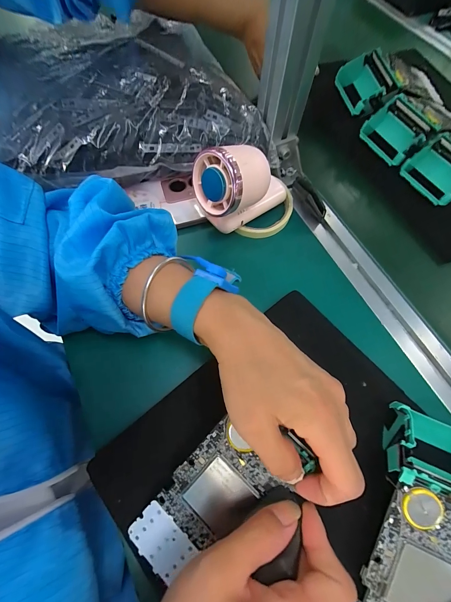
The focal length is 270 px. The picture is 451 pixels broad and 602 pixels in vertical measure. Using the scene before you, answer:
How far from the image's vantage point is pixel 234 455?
0.193 meters

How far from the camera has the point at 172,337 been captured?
0.851 ft

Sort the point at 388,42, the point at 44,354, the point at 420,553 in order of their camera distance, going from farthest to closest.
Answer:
1. the point at 388,42
2. the point at 44,354
3. the point at 420,553

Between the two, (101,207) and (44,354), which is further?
(44,354)

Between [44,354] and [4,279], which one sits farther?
[44,354]

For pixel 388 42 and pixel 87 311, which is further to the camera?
pixel 388 42

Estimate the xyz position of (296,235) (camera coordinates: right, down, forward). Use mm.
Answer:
(85, -79, 326)

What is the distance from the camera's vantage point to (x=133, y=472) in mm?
219

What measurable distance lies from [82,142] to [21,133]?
7.0 cm

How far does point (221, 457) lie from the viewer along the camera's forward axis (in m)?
0.194

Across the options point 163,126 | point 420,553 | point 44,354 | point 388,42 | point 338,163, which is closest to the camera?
point 420,553

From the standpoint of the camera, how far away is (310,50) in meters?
0.257

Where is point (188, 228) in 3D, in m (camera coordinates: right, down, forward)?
(-0.044, -0.086, 0.322)

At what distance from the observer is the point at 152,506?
0.651 ft

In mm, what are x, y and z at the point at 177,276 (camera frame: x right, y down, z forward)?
(-38, -19, 214)

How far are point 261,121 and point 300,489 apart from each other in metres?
0.362

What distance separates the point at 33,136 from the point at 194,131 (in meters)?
0.164

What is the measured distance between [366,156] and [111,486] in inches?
18.56

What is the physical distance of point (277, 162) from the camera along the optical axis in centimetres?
33.4

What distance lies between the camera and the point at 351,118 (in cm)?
37.8

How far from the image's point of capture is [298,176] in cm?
34.3

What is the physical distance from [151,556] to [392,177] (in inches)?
18.61

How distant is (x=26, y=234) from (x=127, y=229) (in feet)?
0.247
